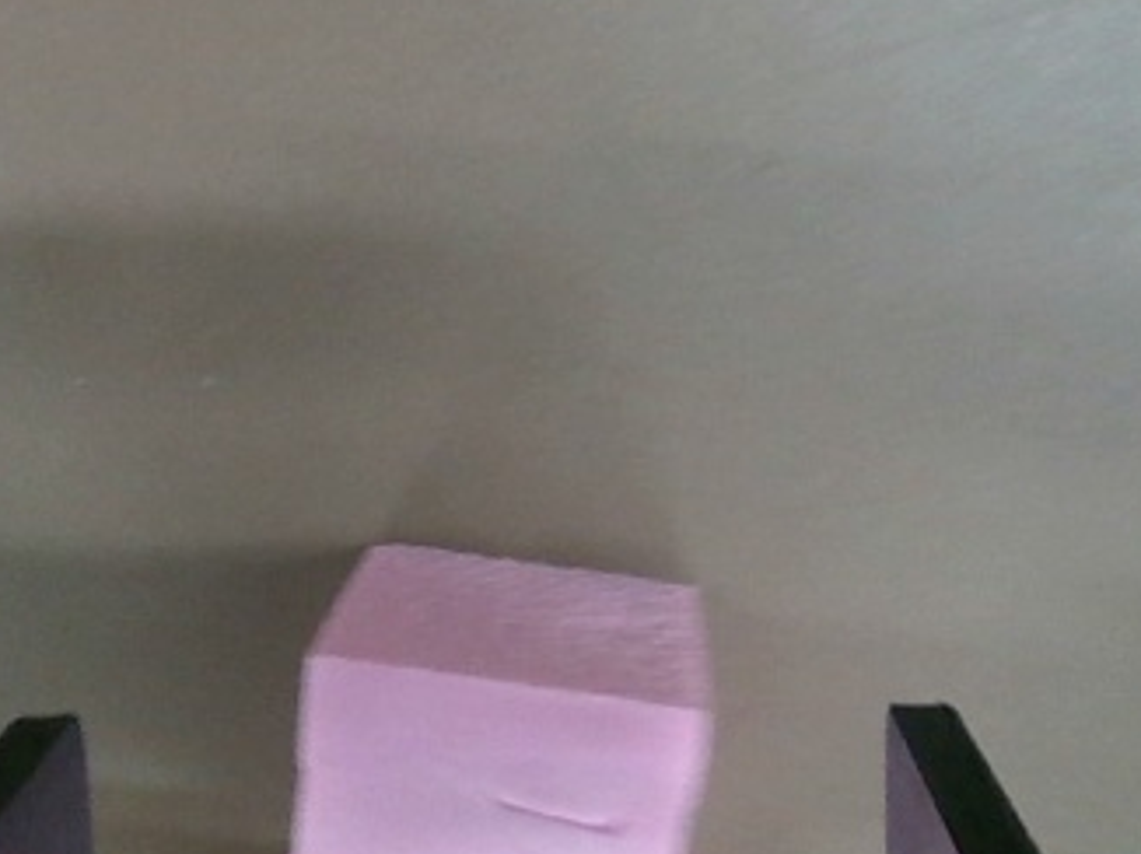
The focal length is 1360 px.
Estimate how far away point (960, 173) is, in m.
0.244
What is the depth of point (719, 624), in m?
0.250
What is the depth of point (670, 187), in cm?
24.6
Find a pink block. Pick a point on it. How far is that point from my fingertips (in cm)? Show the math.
Where the fingertips would meet: pixel (489, 733), depth ~ 16.4 cm
Pink block: pixel (505, 715), depth ~ 18.8 cm
Forward = object depth - fingertip depth = 18.8 - 16.4 = 2.4 cm
Right of the fingertips ~ 0.1 cm
Down from the fingertips ~ 0.7 cm
Straight-line distance = sqrt(forward**2 + right**2 + down**2) = sqrt(2.4**2 + 0.1**2 + 0.7**2) = 2.5 cm
